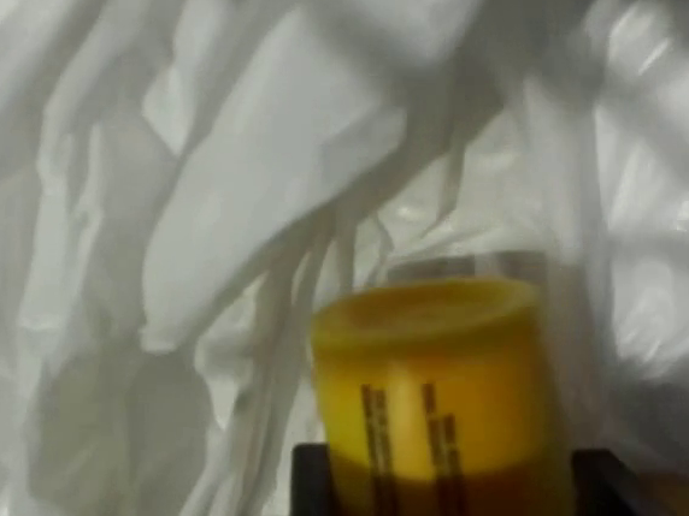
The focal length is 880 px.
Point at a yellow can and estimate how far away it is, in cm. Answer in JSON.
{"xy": [439, 399], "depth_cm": 13.3}
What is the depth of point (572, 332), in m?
0.169
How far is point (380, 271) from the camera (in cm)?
17.0
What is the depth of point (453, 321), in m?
0.136
